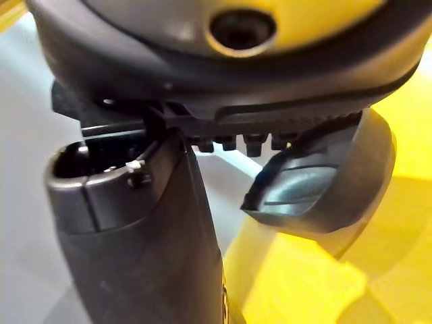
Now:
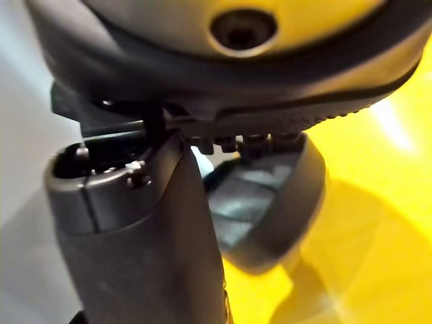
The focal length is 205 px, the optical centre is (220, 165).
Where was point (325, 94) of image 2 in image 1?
on the gripper
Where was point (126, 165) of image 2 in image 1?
on the gripper
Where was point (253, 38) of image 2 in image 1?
on the gripper
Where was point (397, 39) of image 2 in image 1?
on the gripper
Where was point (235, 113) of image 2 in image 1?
on the gripper
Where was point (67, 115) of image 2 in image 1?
on the gripper
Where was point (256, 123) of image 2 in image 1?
on the gripper
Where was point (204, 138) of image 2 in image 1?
on the gripper
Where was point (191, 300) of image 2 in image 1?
on the gripper
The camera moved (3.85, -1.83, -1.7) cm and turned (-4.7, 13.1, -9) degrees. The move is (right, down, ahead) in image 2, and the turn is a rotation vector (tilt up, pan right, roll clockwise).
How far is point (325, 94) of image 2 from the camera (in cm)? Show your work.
In image 1: it moves with the camera, so can't triangulate
Depth ≈ 5.4 cm
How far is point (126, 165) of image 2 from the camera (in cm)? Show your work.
In image 1: it moves with the camera, so can't triangulate
Depth ≈ 4.7 cm
